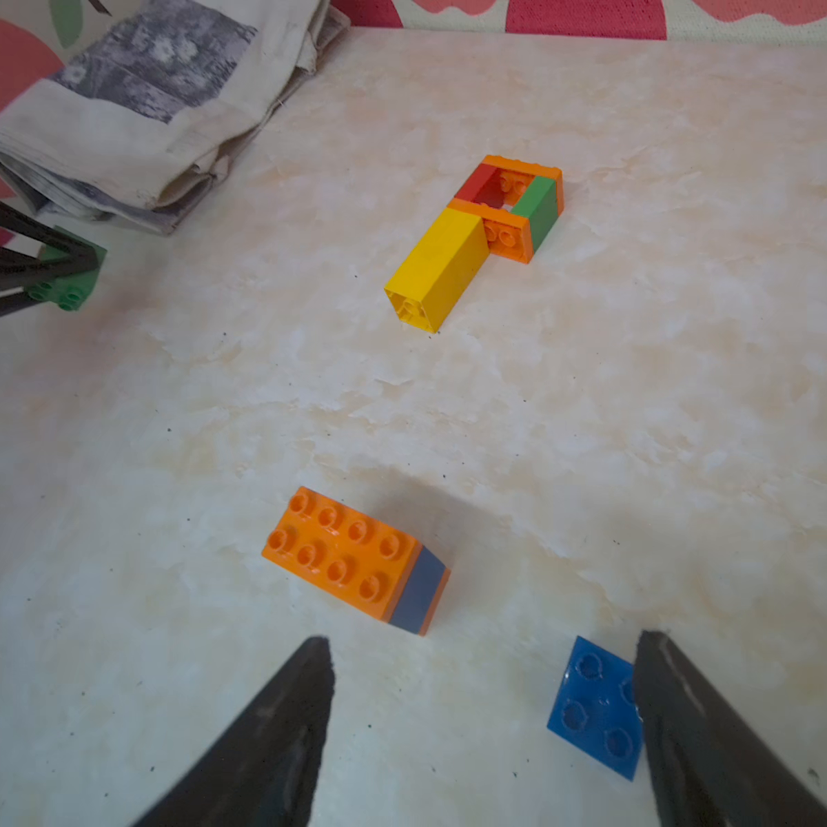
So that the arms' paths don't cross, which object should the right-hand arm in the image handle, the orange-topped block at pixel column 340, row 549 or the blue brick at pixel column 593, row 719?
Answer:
the blue brick
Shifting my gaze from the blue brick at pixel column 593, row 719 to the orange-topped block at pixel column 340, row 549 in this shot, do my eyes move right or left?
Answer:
left
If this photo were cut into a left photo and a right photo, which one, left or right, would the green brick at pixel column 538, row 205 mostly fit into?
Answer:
right
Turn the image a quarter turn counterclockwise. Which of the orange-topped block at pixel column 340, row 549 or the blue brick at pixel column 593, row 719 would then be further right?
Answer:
the blue brick
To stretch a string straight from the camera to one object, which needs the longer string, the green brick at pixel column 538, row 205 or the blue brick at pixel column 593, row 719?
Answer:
the green brick
